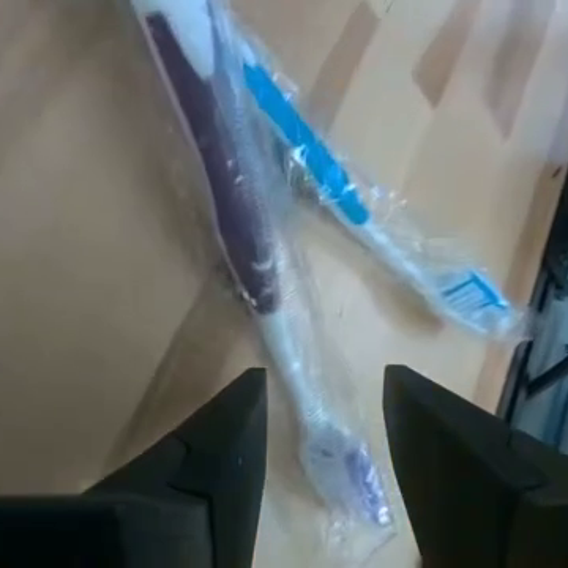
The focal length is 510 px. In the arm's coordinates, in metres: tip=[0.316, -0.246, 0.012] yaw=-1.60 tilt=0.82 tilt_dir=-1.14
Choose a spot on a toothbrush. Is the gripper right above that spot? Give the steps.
Toothbrush: at (188, 30)
Spot straight below the gripper: (288, 370)
Gap right in the picture ≈ -0.033 m
Gap up in the picture ≈ 0.065 m
Picture right, in the arm's axes = (cos(yaw), sin(yaw)) = (cos(-1.60), sin(-1.60)) = (-0.029, -1.000)
Picture up, in the arm's axes = (-sin(yaw), cos(yaw)) = (1.000, -0.029)
Move = gap right × picture right + gap up × picture up = -0.033 × (-0.029, -1.000) + 0.065 × (1.000, -0.029) = (0.066, 0.031) m
Target = tip + move = (0.316, -0.246) + (0.066, 0.031) = (0.382, -0.215) m
Distance to move = √(0.066² + 0.031²) = 0.073 m
Lined up (within 0.02 m)? 0.073 ≥ 0.02, so no
